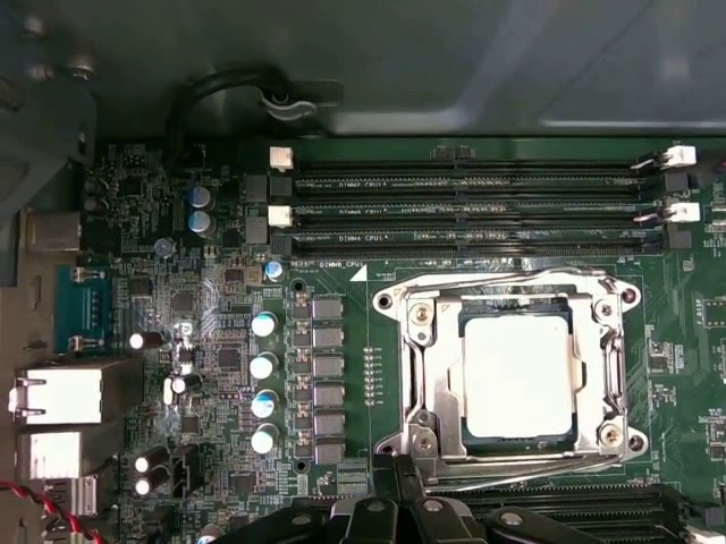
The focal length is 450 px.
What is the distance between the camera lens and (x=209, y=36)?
0.113 meters

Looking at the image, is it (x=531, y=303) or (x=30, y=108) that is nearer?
(x=30, y=108)

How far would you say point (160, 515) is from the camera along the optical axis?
159 mm

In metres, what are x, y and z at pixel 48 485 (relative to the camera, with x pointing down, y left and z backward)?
(0.068, 0.103, -0.145)

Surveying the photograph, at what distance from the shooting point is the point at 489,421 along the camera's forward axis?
0.159 meters

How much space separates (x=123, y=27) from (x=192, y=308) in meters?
0.093

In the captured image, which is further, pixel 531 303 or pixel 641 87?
pixel 531 303

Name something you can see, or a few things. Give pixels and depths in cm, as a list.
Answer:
- green circuit board [205,340]: 16.5 cm
- small flat silver-tan cpu [517,373]: 16.0 cm

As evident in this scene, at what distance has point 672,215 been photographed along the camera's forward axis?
158 mm

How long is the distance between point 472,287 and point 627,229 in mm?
65

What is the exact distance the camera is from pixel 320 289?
16.8cm

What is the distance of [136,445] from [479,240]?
0.484ft

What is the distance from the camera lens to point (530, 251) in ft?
0.556

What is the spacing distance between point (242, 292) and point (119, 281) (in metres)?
0.046

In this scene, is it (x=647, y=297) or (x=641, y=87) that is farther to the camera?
(x=647, y=297)

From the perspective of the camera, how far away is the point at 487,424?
159mm

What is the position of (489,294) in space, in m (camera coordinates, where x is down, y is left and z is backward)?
(0.006, -0.047, -0.166)

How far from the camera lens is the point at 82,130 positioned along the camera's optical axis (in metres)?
0.127
